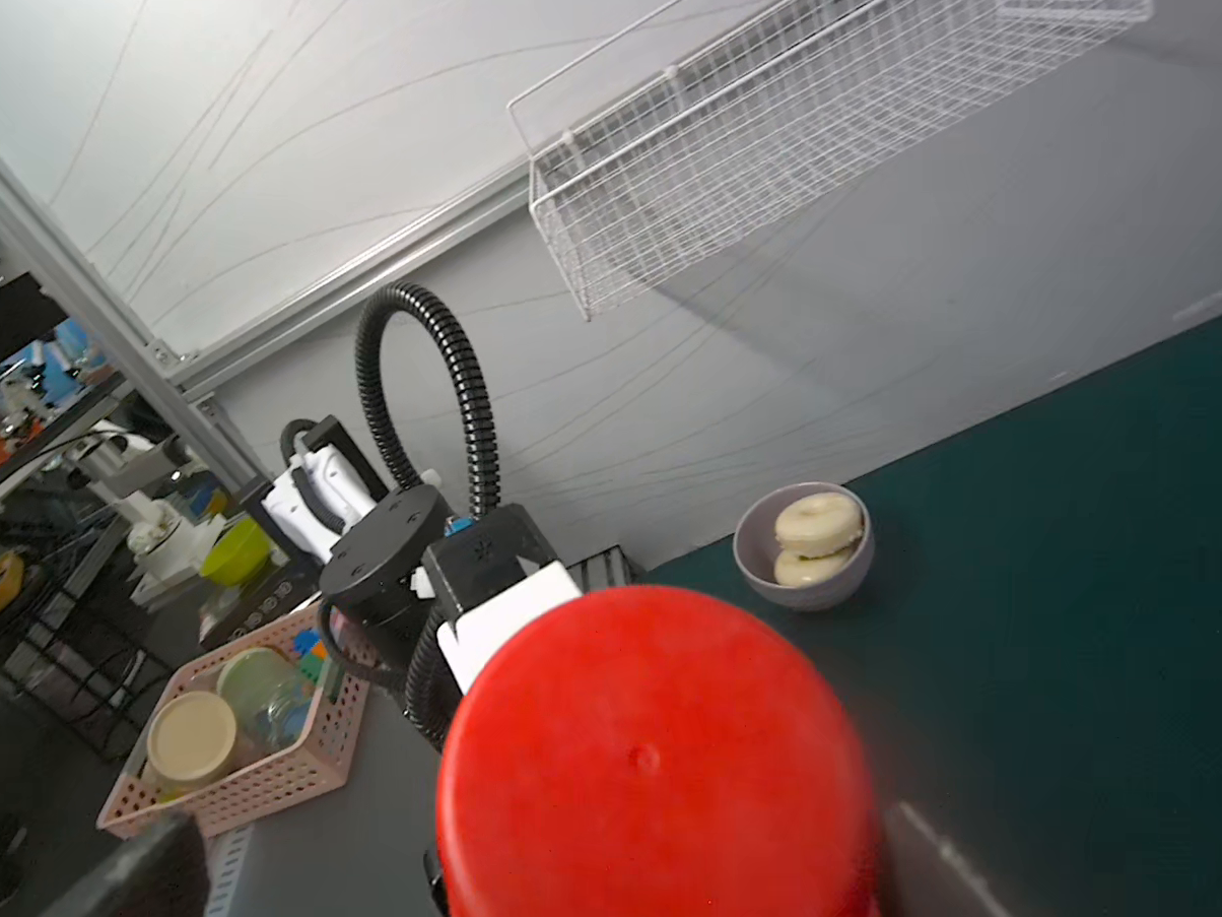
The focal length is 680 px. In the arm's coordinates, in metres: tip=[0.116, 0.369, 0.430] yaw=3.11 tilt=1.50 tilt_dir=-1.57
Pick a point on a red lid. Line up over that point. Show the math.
Red lid: at (654, 816)
Where the gripper would land: (544, 860)
Error right in the picture ≈ 0.016 m
Error up in the picture ≈ 0.005 m
Picture right, in the arm's axes = (cos(yaw), sin(yaw)) = (cos(3.11), sin(3.11)) = (-1.000, 0.032)
Picture up, in the arm's axes = (-sin(yaw), cos(yaw)) = (-0.032, -1.000)
Move = error right × picture right + error up × picture up = 0.016 × (-1.000, 0.032) + 0.005 × (-0.032, -1.000) = (-0.016, -0.004) m
New position = tip + move = (0.116, 0.369) + (-0.016, -0.004) = (0.100, 0.365) m
Distance to move = √((-0.016)² + (-0.004)²) = 0.016 m
Already lined up (within 0.02 m)? 0.016 < 0.02, so yes
